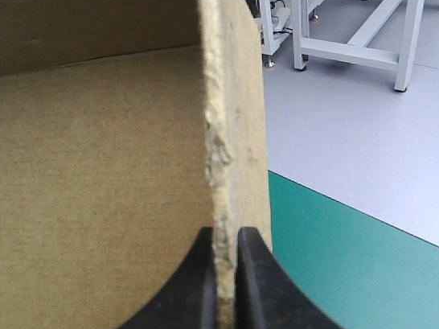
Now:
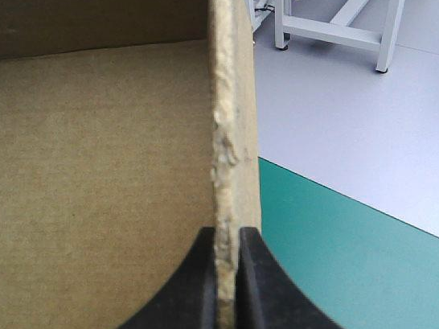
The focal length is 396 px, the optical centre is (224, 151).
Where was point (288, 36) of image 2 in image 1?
[306, 57]
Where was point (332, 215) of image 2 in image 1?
[341, 226]
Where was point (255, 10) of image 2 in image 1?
[274, 32]
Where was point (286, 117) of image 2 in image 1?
[305, 136]
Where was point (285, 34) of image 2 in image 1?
[304, 55]
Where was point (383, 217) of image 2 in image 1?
[390, 229]
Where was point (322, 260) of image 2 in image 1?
[331, 268]
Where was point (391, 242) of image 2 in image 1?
[398, 252]
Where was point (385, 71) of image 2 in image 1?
[404, 90]
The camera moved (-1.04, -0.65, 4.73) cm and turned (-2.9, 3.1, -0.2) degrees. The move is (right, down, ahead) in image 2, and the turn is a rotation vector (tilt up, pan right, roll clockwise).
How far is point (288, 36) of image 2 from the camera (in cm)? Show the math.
Match in image 1: (306, 57)
Lens distortion: small
Corrected for the turn = (306, 57) rotated by (2.9, -3.1, 0.2) degrees = (285, 37)
Disparity in x = 285 - 288 = -3 px, too small to triangulate
Estimated depth ≈ 246.8 cm
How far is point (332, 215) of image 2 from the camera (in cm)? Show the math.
Match in image 1: (341, 226)
Lens distortion: small
Corrected for the turn = (341, 226) rotated by (2.9, -3.1, 0.2) degrees = (317, 205)
Disparity in x = 317 - 332 = -15 px
Pixels from centre = 317 - 224 = 93 px
Depth = (focal length · move right - pixels from centre · move ahead) / disparity = (396 · (-1.04) - 93 · 4.73) / (-15) = (-411.84 - 439.89) / (-15) = -851.73 / (-15) = 56.8 cm
